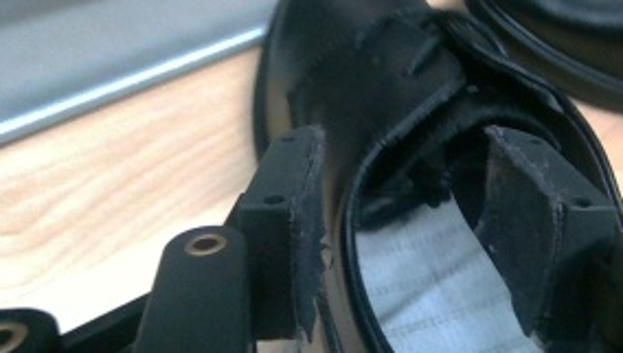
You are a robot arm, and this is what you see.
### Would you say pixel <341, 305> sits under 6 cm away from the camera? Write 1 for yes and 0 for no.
0

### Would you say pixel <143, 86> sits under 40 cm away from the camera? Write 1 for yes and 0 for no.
1

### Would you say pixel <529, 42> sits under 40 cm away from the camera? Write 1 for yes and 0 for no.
1

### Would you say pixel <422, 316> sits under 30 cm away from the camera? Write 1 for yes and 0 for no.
1

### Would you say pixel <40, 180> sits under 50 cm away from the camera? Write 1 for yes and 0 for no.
1

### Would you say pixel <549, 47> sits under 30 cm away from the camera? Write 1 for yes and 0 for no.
1

